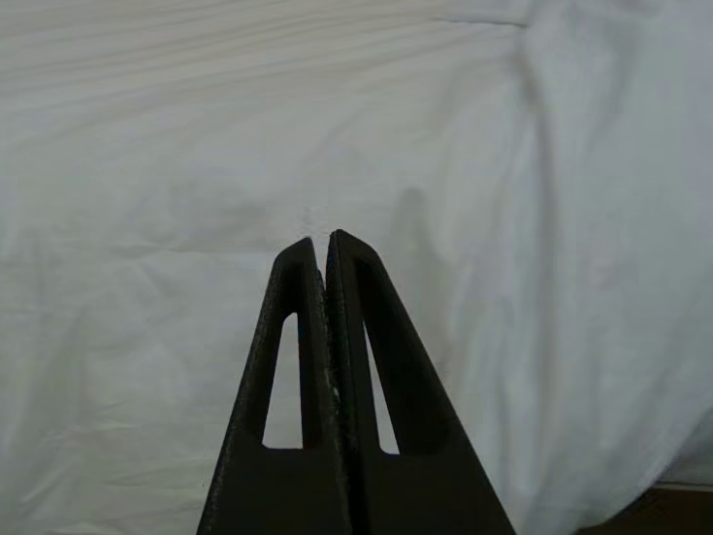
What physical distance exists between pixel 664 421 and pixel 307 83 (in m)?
0.376

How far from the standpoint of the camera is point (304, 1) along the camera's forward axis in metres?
0.906

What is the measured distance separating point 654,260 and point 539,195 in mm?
82

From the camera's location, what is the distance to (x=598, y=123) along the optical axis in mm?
450

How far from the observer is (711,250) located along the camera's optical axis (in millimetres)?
401

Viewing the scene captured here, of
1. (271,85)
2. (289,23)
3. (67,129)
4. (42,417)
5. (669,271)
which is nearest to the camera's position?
(669,271)

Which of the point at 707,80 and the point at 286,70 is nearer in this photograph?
the point at 707,80

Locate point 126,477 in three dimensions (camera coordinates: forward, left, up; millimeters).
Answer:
(439, 168, -154)

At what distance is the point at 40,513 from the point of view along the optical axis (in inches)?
17.75

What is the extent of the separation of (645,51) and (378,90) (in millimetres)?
196

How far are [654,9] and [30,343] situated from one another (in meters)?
0.559

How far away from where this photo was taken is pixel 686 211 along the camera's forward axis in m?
0.410

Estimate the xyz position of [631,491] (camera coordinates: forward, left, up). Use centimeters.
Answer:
(41.7, -17.3, -14.2)

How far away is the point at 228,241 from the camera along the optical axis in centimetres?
45.1

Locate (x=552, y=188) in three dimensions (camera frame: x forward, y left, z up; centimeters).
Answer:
(43.5, -12.8, 5.2)

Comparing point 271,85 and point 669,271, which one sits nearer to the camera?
point 669,271

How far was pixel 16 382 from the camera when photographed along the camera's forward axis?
45.0 centimetres

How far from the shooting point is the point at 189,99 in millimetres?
543

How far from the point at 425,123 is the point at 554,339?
0.191m

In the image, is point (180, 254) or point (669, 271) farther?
point (180, 254)

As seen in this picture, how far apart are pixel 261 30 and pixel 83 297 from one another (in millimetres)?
452

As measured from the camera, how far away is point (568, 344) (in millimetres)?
407

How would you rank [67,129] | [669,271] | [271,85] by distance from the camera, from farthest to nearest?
[271,85], [67,129], [669,271]
